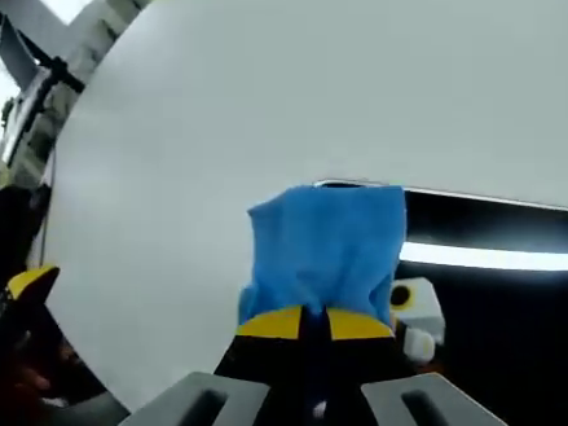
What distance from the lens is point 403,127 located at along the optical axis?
0.155 metres

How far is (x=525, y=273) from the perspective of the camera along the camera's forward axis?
0.320 ft

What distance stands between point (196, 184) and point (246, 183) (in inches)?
1.90

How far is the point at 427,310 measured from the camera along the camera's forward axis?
0.112m

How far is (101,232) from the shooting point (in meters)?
0.250

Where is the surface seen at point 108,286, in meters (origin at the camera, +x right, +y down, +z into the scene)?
(-0.173, 0.077, 0.221)

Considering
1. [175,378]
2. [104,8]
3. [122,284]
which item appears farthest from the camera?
[104,8]

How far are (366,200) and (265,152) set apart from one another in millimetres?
97

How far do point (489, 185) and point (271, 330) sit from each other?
0.137m

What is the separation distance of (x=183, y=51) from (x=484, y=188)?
14.83 inches

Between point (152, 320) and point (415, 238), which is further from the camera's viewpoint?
point (152, 320)

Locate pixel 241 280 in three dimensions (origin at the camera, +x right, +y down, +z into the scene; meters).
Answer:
(-0.027, 0.043, 0.168)

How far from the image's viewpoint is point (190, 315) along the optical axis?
175 millimetres

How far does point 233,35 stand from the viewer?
0.269 metres

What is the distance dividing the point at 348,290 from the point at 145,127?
281 mm

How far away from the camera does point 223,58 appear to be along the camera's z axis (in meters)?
0.258

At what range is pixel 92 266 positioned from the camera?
242mm

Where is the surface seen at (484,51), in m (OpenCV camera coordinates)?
(0.158, -0.124, 0.143)

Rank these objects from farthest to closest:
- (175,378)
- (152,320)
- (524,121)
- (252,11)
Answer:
(252,11) > (152,320) > (175,378) > (524,121)

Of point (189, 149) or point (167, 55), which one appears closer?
point (189, 149)

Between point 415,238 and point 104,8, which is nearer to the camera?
point 415,238

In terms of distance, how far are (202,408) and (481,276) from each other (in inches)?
5.23

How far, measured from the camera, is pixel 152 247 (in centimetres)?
20.9
